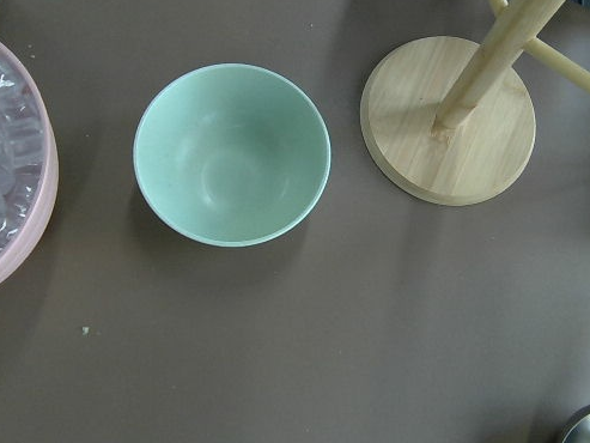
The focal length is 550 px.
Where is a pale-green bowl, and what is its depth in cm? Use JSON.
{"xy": [233, 150], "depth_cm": 43.1}
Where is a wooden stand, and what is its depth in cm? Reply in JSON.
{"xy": [446, 110], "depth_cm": 43.5}
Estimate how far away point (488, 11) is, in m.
0.505
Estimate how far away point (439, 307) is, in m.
0.429
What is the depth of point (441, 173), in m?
0.446
